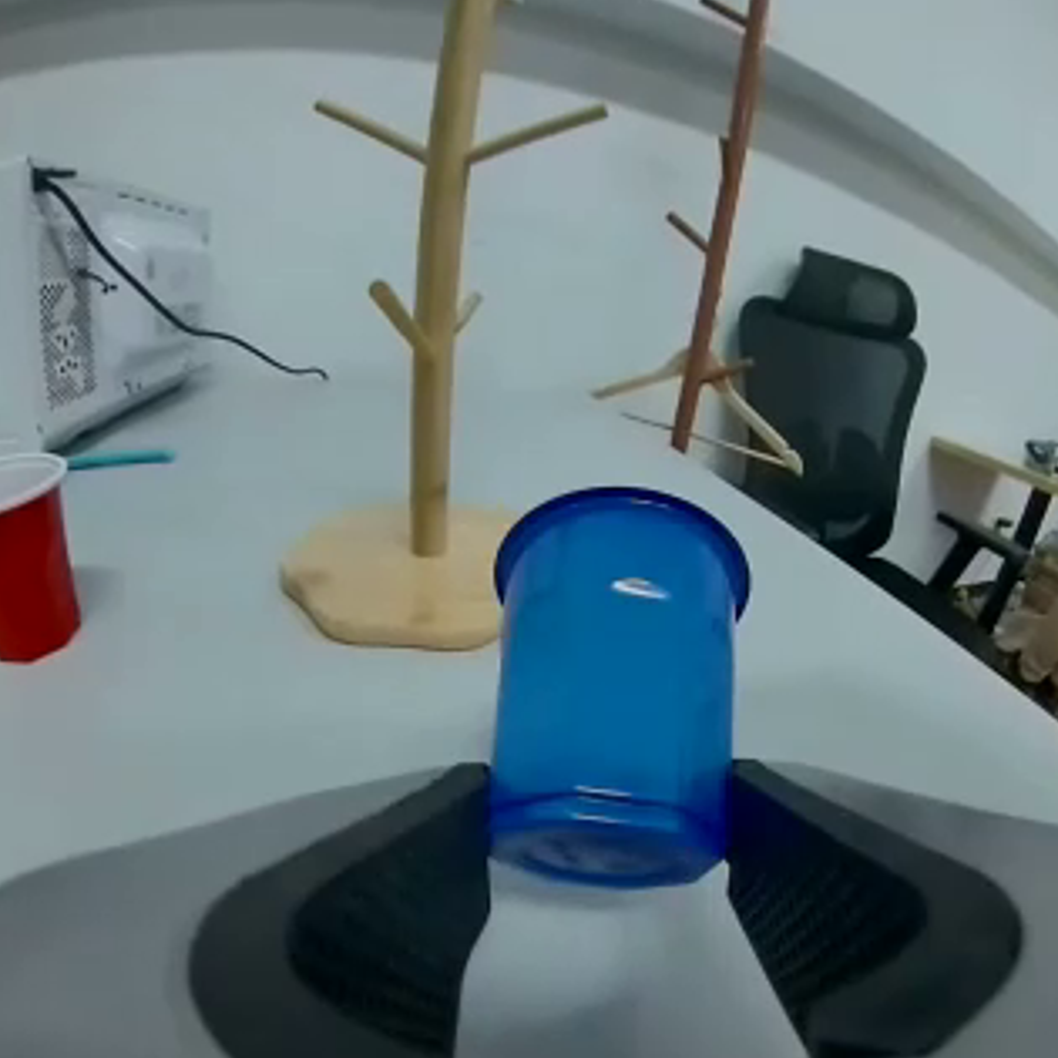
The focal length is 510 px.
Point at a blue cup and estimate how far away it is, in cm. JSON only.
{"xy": [623, 586], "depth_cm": 10.2}
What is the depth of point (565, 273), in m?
0.948
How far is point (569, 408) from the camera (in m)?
0.765
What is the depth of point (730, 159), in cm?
67.7
